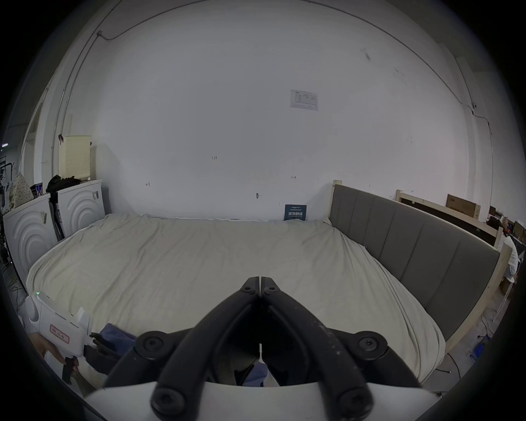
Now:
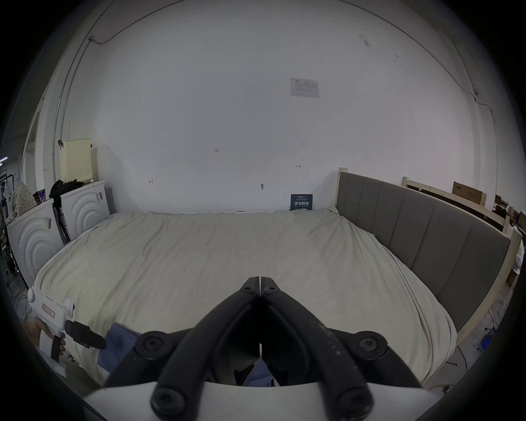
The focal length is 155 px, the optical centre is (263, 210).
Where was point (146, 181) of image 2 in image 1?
[143, 183]
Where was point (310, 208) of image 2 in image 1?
[303, 219]
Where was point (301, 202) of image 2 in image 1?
[295, 213]
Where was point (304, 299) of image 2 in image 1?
hidden
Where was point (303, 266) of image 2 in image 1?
[295, 275]
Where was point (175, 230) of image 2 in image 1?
[170, 235]
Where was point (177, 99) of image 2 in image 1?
[178, 103]
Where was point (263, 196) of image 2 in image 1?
[258, 205]
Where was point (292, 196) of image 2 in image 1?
[287, 206]
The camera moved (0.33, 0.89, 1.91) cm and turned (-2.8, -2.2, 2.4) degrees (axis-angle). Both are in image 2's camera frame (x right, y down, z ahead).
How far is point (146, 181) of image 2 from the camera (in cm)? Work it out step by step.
Same point in image 1: (143, 183)
Lens distortion: too large to triangulate
Depth by eye: about 112.9 cm
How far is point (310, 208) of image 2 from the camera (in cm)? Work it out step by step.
Same point in image 1: (303, 219)
Lens distortion: small
Without the rotation = (303, 219) rotated by (2.8, 2.2, -2.4) degrees = (310, 210)
Disparity in y = 210 - 208 = 2 px, too small to triangulate
Depth by eye: about 123.8 cm
